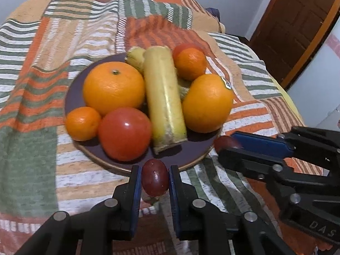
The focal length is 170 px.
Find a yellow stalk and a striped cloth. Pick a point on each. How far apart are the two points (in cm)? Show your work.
Yellow stalk: pixel (165, 96), depth ≈ 15.3 cm
Striped cloth: pixel (18, 104), depth ≈ 16.0 cm
Difference in the image plane ≈ 18.3 cm
Depth difference = 16.0 - 15.3 = 0.7 cm
Total distance = √(difference in the image plane² + depth difference²) = √(18.3² + 0.7²) = 18.3 cm
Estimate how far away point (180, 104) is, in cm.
15.8
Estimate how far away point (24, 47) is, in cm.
22.8
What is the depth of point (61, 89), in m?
0.190
